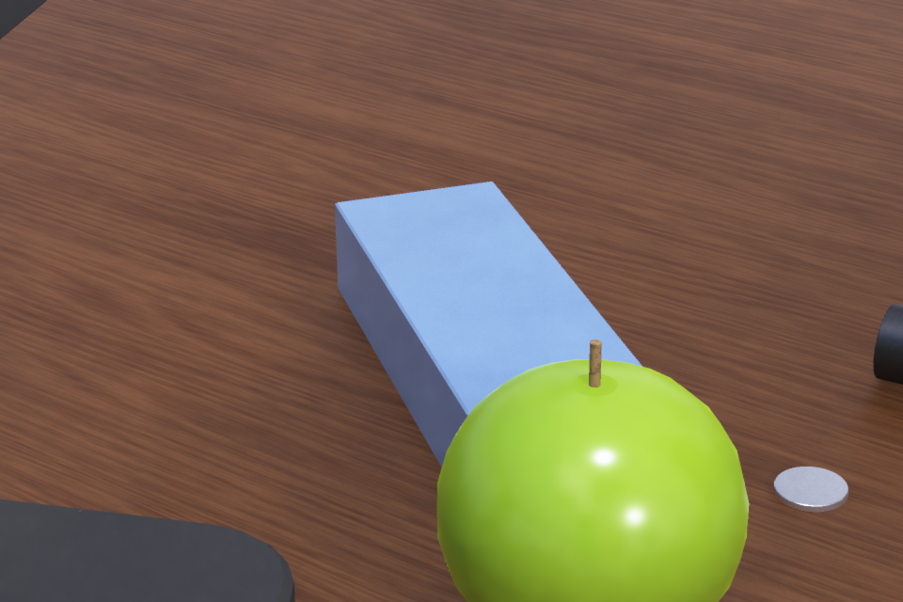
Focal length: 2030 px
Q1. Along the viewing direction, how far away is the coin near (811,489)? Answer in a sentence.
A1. The camera is separated from the coin near (811,489) by 50.1 cm.

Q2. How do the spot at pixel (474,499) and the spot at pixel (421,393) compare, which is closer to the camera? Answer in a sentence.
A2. Comparing the spot at pixel (474,499) and the spot at pixel (421,393), the smaller distance from the camera belongs to the spot at pixel (474,499).

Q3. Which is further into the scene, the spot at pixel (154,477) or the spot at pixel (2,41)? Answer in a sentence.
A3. In this photo, of the spot at pixel (154,477) and the spot at pixel (2,41), the more distant one is the spot at pixel (2,41).

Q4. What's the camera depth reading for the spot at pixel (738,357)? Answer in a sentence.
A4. In this image, the depth of the spot at pixel (738,357) is roughly 56.5 cm.

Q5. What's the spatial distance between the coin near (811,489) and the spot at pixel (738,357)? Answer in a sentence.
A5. Going straight from the coin near (811,489) to the spot at pixel (738,357) covers 7.1 cm.

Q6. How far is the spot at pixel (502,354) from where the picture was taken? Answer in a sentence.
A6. The distance between the lens and the spot at pixel (502,354) is 50.9 cm.

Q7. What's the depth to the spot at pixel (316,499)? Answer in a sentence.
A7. The z-distance from the camera to the spot at pixel (316,499) is 50.3 cm.

